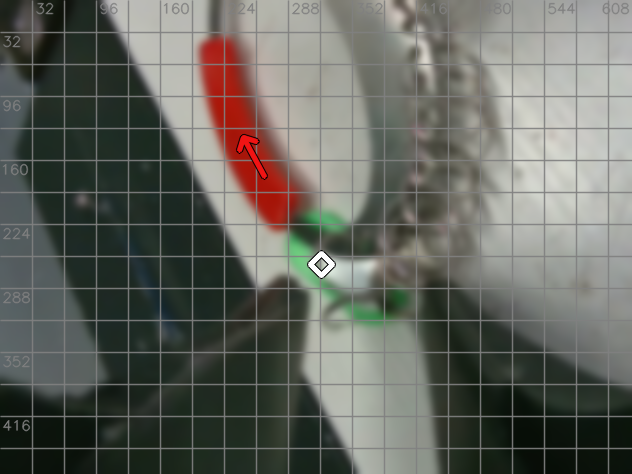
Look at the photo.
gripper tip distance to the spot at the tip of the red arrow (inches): 3
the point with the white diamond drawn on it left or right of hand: left
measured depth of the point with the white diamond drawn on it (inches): 7
